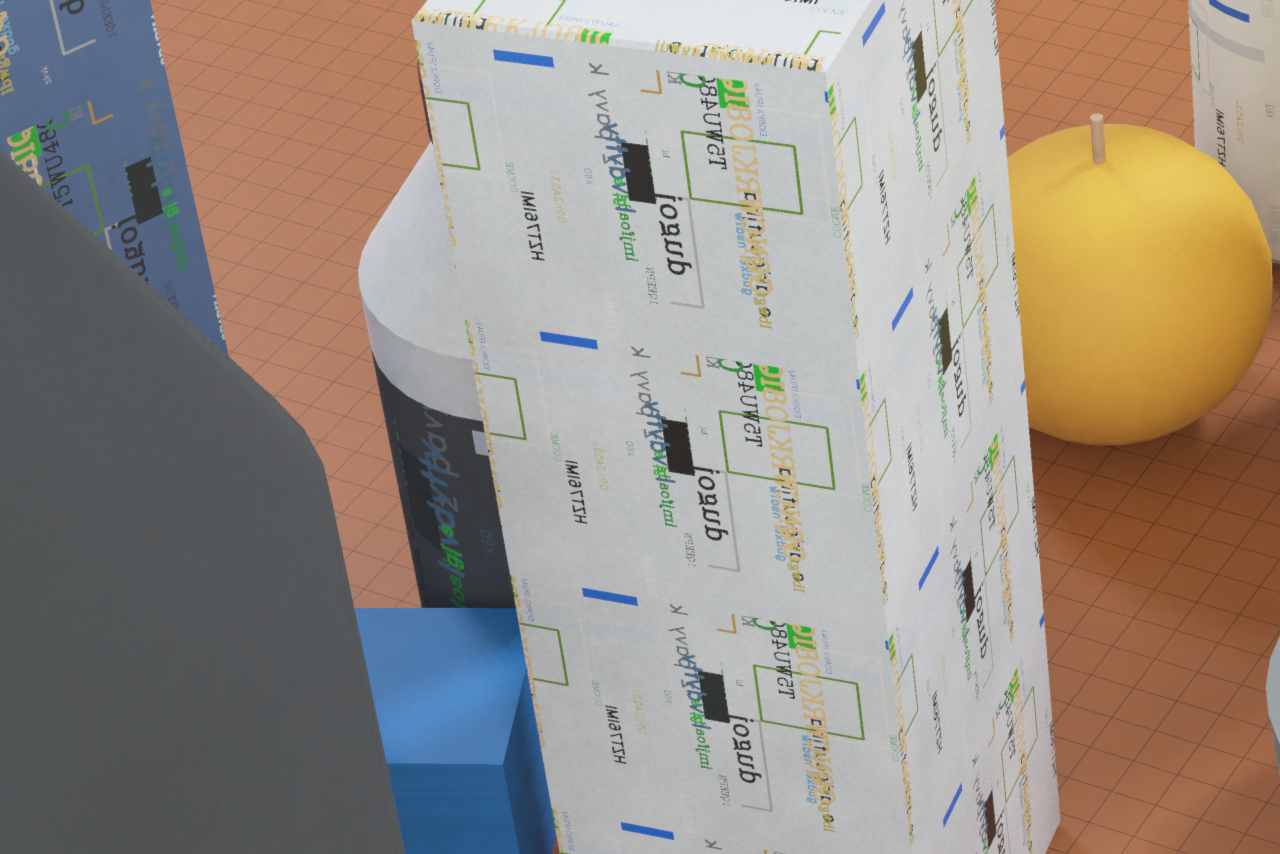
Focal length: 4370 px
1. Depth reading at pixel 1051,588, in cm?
Roughly 83.3 cm.
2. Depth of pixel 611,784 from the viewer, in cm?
Roughly 71.8 cm.
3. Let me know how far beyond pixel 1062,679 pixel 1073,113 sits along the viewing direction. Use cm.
Roughly 14.5 cm.
